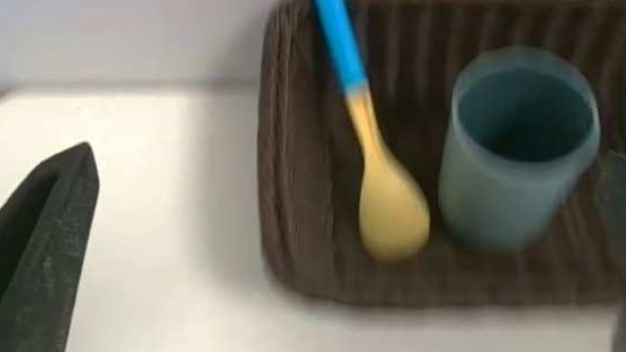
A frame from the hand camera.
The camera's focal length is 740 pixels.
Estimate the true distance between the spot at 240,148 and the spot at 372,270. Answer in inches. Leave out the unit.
5.3
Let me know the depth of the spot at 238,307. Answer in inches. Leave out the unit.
18.1
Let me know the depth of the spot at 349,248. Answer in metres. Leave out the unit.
0.460
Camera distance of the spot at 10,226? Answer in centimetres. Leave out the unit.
9.8
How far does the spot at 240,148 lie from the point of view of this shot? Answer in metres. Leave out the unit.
0.520
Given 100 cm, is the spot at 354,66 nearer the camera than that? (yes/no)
yes
